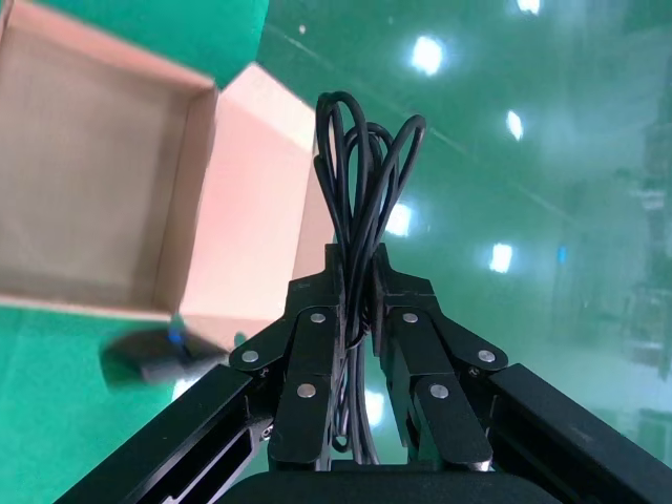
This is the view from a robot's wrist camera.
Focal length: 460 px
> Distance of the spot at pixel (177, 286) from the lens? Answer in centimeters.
Looks like 44 cm.
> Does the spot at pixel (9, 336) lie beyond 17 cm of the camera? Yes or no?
Yes
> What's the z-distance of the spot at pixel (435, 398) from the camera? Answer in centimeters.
Depth: 9 cm.
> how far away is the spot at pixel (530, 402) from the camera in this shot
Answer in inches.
Its depth is about 4 in.
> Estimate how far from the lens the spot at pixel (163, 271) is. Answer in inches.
That's 18 in.
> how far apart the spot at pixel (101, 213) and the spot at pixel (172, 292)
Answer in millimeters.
About 99 mm, straight-line.
